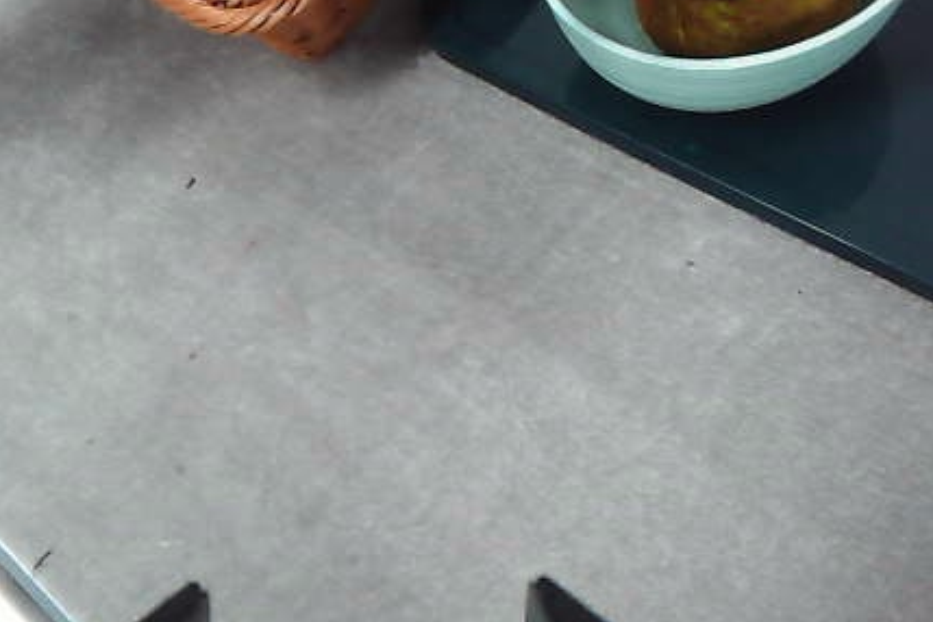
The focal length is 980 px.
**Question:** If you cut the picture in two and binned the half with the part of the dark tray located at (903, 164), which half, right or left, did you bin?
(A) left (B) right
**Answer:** (B) right

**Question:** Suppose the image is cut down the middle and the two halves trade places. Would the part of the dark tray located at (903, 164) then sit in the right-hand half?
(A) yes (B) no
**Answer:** (B) no

